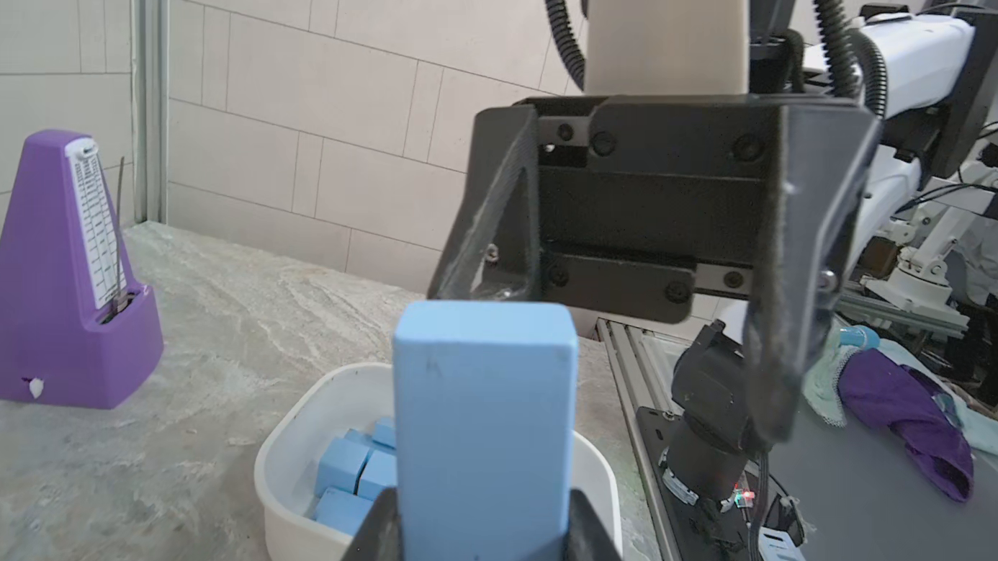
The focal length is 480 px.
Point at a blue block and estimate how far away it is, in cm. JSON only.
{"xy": [484, 363], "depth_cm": 7.6}
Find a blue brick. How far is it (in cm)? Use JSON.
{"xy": [345, 456], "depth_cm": 36.2}
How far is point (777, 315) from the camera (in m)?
0.087
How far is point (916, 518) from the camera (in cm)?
47.4
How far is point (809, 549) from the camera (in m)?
0.410
